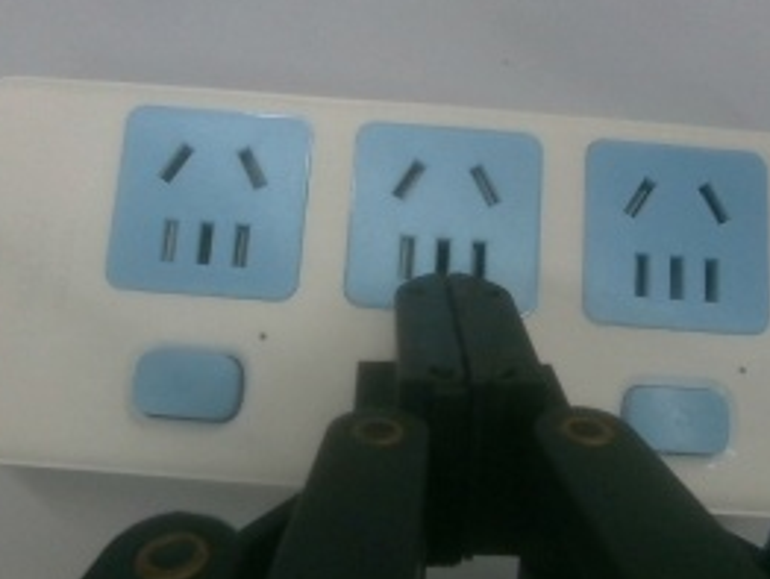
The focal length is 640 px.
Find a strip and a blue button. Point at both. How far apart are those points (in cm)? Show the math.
Strip: pixel (30, 374), depth ≈ 10.5 cm
Blue button: pixel (189, 383), depth ≈ 10.3 cm
Gap across the image ≈ 2.7 cm
Depth gap = 10.5 − 10.3 = 0.2 cm
Distance = √(gap across the image² + depth gap²) = √(2.7² + 0.2²) = 2.7 cm
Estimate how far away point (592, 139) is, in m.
0.119
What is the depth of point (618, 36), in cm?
15.7
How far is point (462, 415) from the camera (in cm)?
7.5
